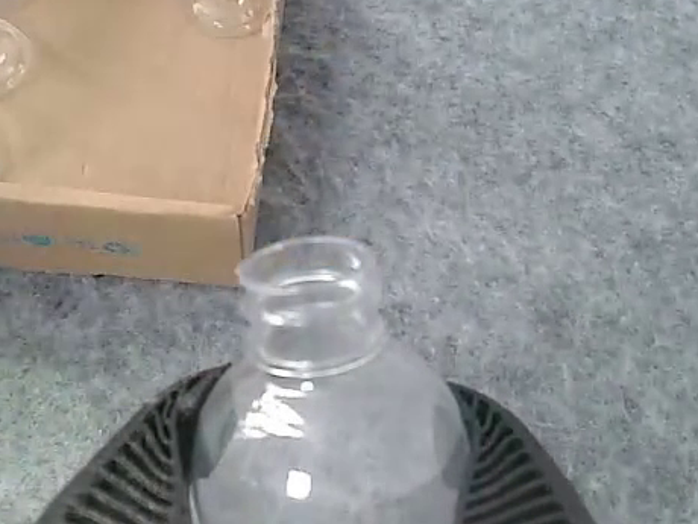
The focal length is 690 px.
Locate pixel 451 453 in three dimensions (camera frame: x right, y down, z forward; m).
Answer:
(0.017, 0.031, 0.112)

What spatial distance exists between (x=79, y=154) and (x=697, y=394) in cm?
22.9

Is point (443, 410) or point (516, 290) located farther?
point (516, 290)

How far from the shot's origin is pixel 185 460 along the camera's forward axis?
10.9cm

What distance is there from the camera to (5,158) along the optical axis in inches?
9.73

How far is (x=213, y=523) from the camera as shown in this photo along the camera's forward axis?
11.0cm

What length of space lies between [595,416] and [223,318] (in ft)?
0.413

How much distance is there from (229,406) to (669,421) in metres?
0.166

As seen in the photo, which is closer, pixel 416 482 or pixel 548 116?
pixel 416 482

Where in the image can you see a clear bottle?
(314, 438)

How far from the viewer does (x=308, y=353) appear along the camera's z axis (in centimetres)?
11.7

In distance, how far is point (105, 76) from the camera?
0.264 metres

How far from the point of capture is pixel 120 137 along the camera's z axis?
0.254 metres

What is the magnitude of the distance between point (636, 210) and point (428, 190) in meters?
0.076

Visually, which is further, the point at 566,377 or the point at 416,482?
the point at 566,377

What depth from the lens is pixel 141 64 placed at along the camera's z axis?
268 millimetres

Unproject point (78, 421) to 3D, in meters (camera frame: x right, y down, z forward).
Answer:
(-0.086, 0.050, 0.215)

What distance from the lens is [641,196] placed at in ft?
0.851
